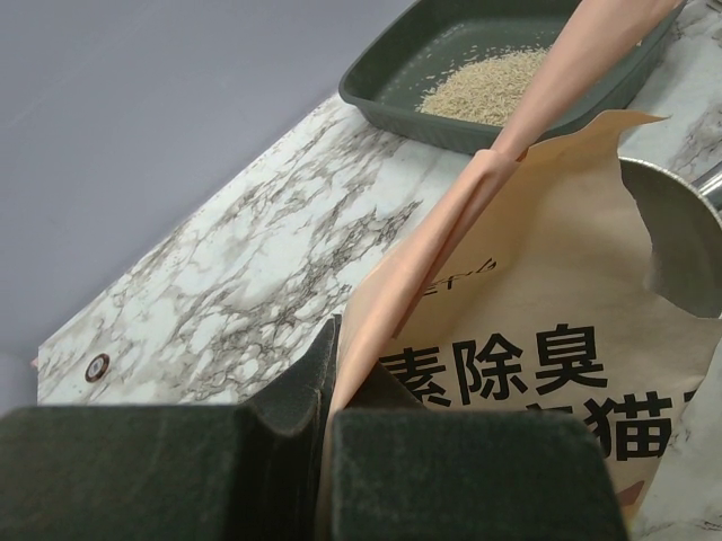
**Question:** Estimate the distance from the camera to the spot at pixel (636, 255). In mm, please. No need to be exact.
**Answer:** 137 mm

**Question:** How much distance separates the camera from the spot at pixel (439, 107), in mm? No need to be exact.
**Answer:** 556 mm

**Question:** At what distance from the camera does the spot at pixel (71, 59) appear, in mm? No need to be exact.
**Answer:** 539 mm

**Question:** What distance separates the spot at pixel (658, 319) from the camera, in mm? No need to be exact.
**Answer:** 143 mm

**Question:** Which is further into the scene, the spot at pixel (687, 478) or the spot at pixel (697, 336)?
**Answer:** the spot at pixel (687, 478)

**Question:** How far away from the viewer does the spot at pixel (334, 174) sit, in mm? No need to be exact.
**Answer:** 590 mm

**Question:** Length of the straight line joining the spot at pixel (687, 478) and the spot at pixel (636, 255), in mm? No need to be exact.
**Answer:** 206 mm

